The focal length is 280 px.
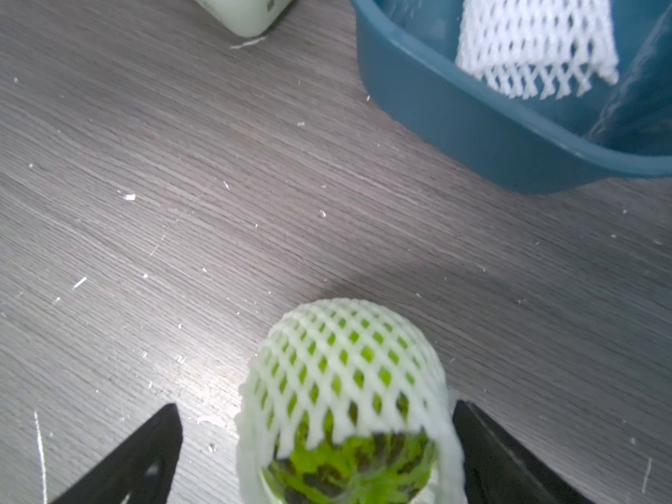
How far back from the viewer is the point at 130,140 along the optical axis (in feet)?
0.57

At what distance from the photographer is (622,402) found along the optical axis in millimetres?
147

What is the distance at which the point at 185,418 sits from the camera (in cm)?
15.5

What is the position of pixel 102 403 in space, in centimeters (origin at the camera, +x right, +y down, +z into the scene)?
(-13.7, 8.3, 15.8)

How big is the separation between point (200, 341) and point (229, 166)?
0.322 ft

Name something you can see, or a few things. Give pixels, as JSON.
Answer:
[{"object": "foam net", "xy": [345, 383]}]

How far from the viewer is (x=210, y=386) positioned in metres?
0.16

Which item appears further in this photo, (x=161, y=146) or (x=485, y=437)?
(x=161, y=146)

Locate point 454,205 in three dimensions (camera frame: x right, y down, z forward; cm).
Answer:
(6.5, -2.4, 16.0)

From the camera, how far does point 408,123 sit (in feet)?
0.50

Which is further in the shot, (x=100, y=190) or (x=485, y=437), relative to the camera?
(x=100, y=190)

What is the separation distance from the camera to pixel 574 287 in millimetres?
154

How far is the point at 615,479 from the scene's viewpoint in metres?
0.14

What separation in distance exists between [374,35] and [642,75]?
154mm

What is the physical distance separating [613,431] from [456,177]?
0.465ft

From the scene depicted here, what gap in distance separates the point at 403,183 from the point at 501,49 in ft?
0.23

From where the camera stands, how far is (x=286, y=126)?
0.17 metres
